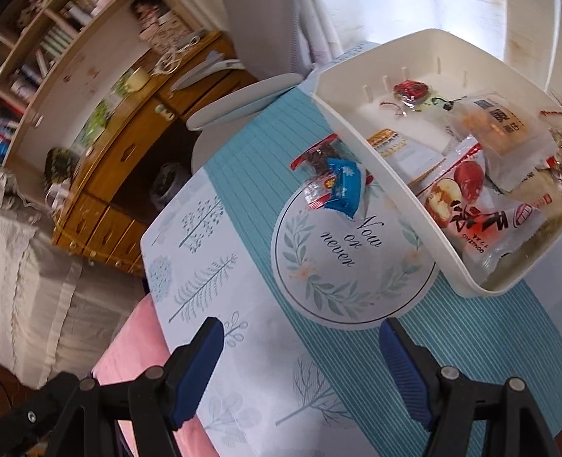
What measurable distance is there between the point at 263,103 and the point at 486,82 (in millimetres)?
385

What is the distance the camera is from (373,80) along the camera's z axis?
315 mm

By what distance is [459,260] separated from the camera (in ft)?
0.466

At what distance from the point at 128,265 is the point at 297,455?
4.344 ft

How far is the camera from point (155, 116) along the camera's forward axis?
86.3cm

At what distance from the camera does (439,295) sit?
21.3 cm

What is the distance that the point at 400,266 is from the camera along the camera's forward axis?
244 millimetres

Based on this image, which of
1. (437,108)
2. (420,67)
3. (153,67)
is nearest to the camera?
(437,108)

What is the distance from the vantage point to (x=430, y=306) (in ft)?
0.701

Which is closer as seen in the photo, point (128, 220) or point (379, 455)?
point (379, 455)

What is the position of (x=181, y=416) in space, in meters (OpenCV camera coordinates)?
(-0.034, 0.059, 0.061)

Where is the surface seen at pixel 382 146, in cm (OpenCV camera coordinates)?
(11.0, -9.3, 25.8)

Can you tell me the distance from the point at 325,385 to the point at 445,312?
0.480 feet

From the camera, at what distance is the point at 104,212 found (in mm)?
973

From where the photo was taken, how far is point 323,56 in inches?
24.66

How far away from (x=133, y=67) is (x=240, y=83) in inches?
27.73

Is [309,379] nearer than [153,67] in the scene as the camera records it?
Yes

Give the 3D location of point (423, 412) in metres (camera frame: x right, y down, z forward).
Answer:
(0.043, 0.056, 0.055)

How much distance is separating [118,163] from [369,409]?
3.726 feet

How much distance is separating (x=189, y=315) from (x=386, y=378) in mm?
285

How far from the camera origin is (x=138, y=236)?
3.818 feet

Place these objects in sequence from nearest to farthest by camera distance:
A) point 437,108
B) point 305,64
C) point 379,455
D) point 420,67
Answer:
point 379,455 < point 437,108 < point 420,67 < point 305,64

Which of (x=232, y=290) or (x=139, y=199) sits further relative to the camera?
(x=139, y=199)
